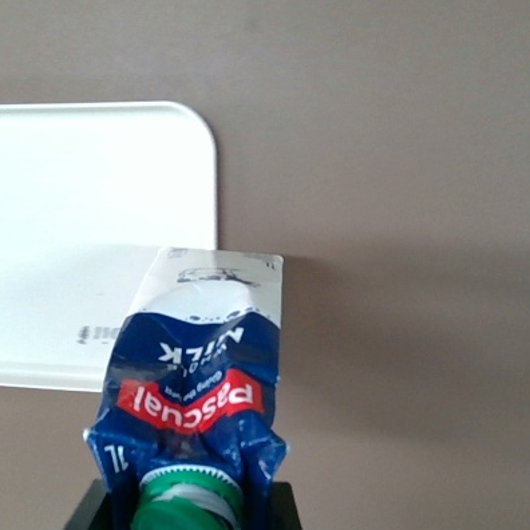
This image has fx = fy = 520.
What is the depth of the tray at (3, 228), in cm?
41.4
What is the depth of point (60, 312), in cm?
41.7
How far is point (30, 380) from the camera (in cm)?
43.8
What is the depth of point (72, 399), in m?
0.44
